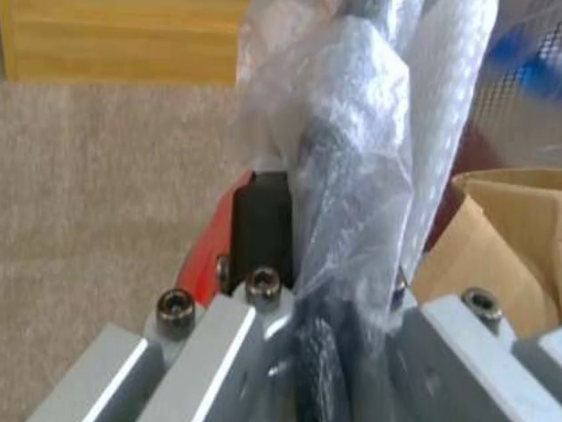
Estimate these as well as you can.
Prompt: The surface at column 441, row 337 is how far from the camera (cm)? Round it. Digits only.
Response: 9

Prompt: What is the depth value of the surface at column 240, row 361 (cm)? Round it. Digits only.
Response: 9

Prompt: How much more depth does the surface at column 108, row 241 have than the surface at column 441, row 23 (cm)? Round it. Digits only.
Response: 44

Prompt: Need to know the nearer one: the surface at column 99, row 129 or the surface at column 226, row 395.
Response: surface at column 226, row 395

